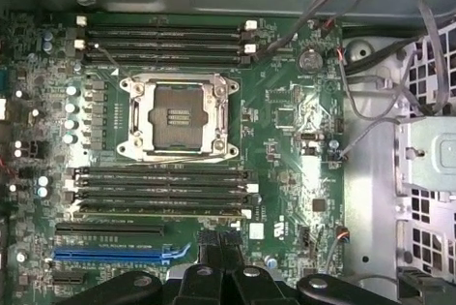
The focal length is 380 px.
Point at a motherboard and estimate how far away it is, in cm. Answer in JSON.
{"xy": [152, 136], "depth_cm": 32.2}
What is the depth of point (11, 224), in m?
0.321
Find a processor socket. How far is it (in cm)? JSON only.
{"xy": [177, 109], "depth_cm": 32.7}
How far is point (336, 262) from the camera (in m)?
0.319
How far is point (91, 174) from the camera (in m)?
0.321
